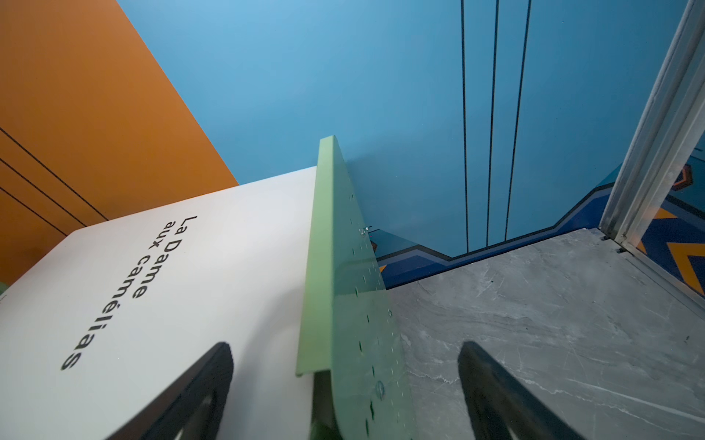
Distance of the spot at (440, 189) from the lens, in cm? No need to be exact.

around 40 cm

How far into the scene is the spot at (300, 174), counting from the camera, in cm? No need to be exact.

around 23 cm

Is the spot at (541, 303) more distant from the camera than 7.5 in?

yes

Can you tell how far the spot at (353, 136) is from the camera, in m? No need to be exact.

around 0.33 m

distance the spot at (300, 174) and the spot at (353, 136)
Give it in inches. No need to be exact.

around 5 in

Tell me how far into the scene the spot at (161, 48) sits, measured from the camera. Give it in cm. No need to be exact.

around 25 cm

